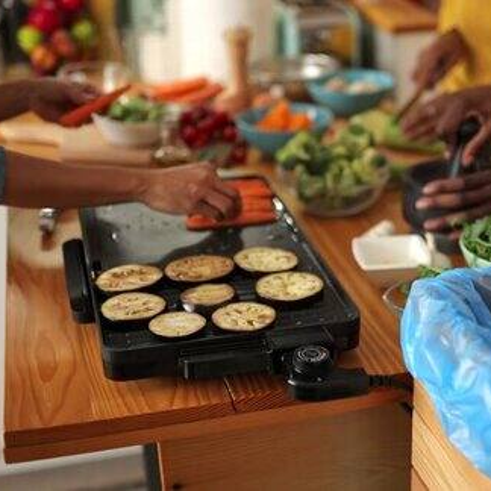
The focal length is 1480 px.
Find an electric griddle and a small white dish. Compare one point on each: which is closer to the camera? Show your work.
Electric griddle: pixel (211, 341), depth ≈ 162.4 cm
Small white dish: pixel (391, 258), depth ≈ 192.5 cm
Depths: 162.4 < 192.5
Closer to the camera: electric griddle
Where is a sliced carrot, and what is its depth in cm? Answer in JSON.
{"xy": [229, 223], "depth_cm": 194.1}
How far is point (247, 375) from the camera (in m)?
1.659
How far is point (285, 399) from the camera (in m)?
1.622
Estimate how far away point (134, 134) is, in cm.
230.2
